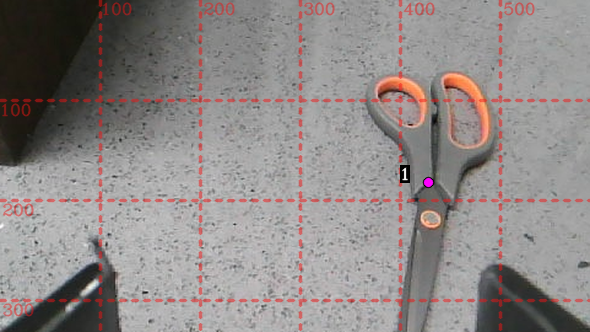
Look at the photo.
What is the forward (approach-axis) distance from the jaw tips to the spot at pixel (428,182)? ~19.9 centimetres
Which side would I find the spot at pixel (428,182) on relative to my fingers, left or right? right
